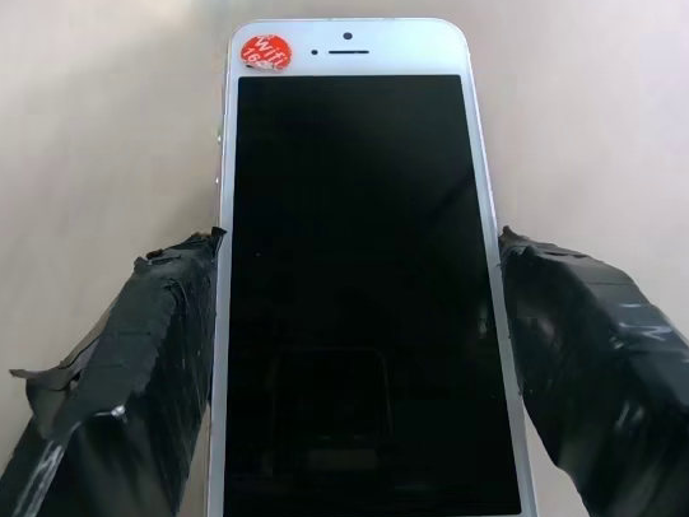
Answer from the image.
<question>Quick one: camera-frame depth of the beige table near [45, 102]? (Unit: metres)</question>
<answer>0.14 m</answer>
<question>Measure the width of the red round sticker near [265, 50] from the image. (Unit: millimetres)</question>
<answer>13 mm</answer>
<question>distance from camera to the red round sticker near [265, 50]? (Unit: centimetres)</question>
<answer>12 cm</answer>
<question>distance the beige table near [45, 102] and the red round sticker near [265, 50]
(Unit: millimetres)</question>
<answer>63 mm</answer>
